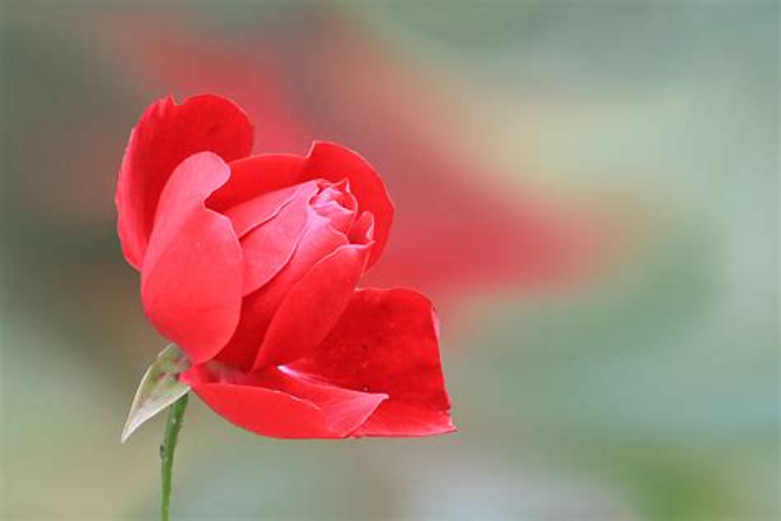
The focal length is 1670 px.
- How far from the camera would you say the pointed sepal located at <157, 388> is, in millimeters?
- approximately 280 millimeters
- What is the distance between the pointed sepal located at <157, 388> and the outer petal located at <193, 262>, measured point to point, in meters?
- approximately 0.023 meters
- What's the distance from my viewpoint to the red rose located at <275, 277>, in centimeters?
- approximately 27.9 centimeters
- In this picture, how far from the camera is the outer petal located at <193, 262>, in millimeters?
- approximately 275 millimeters
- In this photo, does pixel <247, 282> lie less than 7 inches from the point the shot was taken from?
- no
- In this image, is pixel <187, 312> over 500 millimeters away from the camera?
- no
